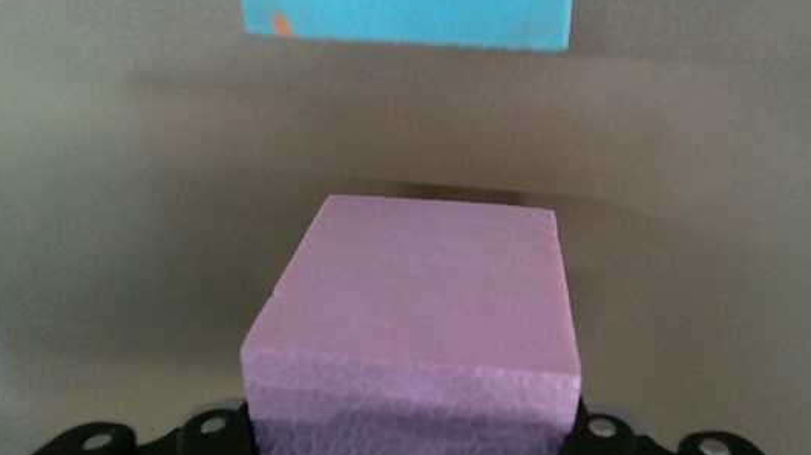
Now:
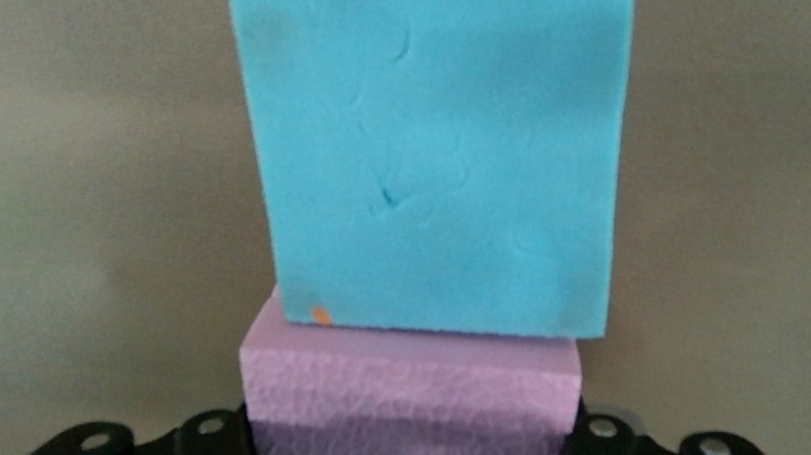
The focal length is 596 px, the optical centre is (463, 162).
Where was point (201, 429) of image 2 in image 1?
on the gripper
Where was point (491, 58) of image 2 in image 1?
out of view
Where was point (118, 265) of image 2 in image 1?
[137, 74]
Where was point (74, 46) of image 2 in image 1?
out of view
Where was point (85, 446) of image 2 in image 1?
on the gripper
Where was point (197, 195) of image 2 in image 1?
out of view
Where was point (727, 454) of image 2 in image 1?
on the gripper
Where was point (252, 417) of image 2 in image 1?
on the gripper
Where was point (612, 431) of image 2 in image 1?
on the gripper
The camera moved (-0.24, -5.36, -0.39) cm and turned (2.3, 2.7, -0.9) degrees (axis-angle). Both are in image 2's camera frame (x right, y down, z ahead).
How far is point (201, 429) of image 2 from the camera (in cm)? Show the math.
In image 1: it moves with the camera, so can't triangulate
Depth by eye ≈ 11.1 cm
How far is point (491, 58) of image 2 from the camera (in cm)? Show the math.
In image 1: out of view, so can't triangulate
Depth by eye ≈ 7.9 cm
